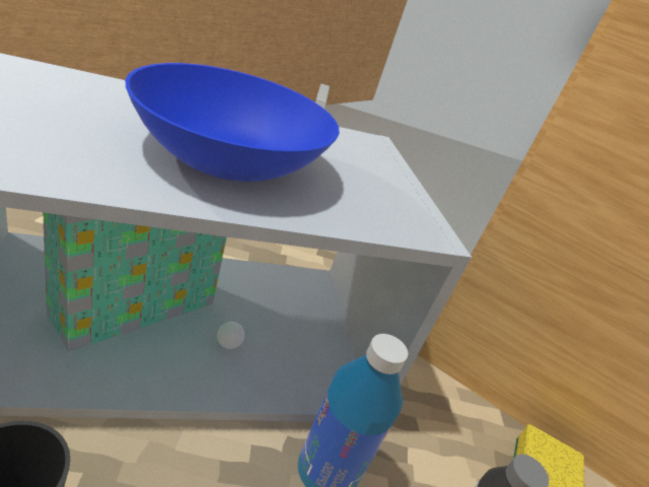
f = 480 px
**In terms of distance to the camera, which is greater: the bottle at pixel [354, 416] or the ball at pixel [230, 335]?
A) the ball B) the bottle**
A

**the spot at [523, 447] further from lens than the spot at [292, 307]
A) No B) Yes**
A

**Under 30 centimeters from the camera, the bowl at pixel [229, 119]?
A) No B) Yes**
A

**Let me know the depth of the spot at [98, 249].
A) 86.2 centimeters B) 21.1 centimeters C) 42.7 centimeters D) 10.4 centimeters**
C

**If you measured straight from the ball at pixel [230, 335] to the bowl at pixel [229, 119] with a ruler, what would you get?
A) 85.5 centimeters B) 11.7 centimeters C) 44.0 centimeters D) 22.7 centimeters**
D

